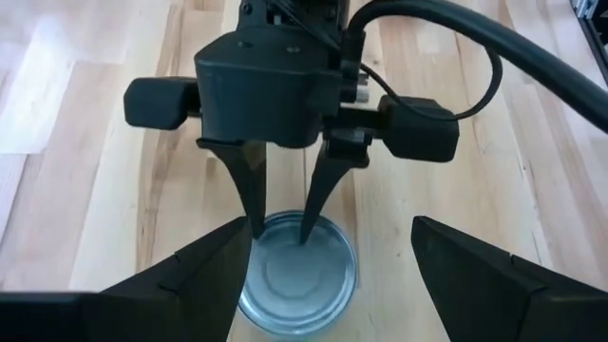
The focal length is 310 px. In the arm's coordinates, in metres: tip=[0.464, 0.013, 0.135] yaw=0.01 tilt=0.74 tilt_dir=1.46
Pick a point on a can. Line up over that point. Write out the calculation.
Can: at (295, 279)
Spot straight below the gripper: (302, 263)
Gap right in the image ≈ -0.004 m
Gap up in the image ≈ -0.012 m
Image right, in the arm's axes = (cos(yaw), sin(yaw)) = (cos(0.01), sin(0.01)) = (1.000, 0.010)
Image up, in the arm's axes = (-sin(yaw), cos(yaw)) = (-0.010, 1.000)
Move = gap right * image right + gap up * image up = -0.004 * (1.000, 0.010) + (-0.012) * (-0.010, 1.000) = (-0.004, -0.012) m
Goal = tip + move = (0.464, 0.013) + (-0.004, -0.012) = (0.460, 0.001) m
Distance to move = sqrt((-0.004)^2 + (-0.012)^2) = 0.013 m
Lined up before moving (within 0.02 m)? 0.013 < 0.02, so yes
